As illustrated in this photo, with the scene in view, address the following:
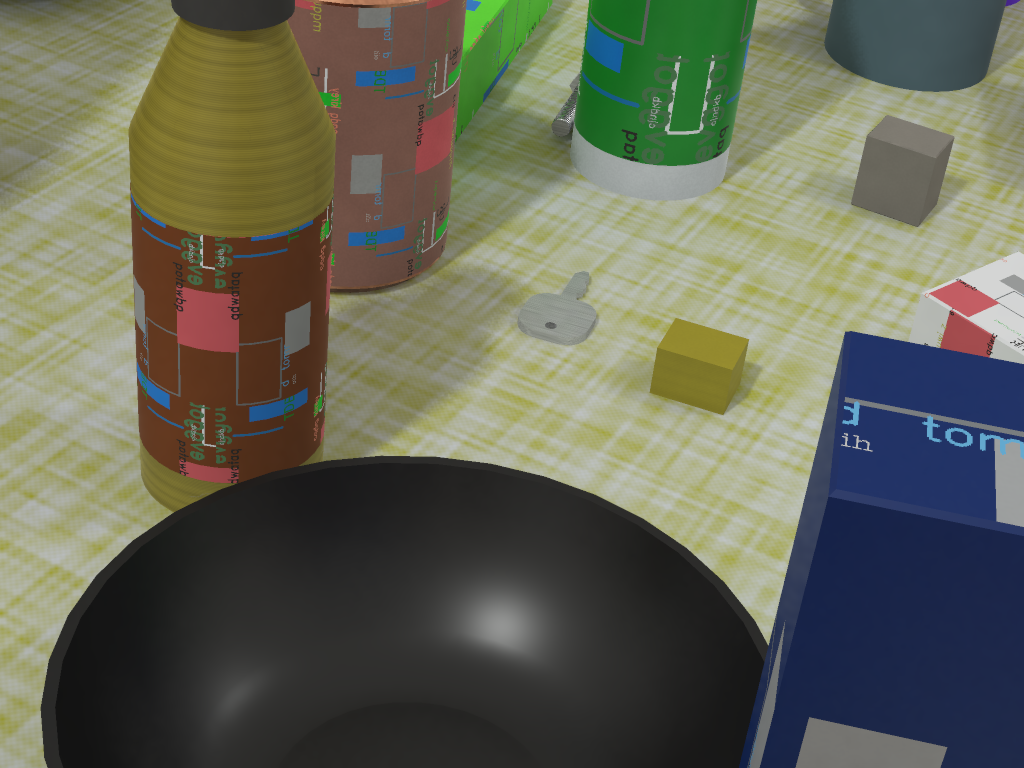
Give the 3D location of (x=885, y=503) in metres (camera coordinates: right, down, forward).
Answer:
(0.047, 0.015, 0.222)

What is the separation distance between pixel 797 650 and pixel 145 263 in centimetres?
26.4

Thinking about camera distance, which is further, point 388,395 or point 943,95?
point 943,95

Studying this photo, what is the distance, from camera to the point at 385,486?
454 millimetres

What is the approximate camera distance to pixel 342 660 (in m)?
0.446

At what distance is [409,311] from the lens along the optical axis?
0.592 meters

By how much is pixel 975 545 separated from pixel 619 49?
443 millimetres

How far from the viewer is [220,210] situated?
437mm

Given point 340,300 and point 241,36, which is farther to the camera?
point 340,300

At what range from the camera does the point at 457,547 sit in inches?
17.98

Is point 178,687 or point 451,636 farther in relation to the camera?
point 451,636

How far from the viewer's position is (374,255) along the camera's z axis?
0.587 metres

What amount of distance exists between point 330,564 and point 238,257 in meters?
0.081

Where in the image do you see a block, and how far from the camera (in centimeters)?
(902, 170), 66.4 centimeters

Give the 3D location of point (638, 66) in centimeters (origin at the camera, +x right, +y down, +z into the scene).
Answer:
(4.6, -11.5, 64.1)

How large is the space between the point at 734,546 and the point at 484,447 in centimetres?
8.2

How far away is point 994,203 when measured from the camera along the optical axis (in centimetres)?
69.4

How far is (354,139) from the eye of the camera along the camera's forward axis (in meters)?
0.560
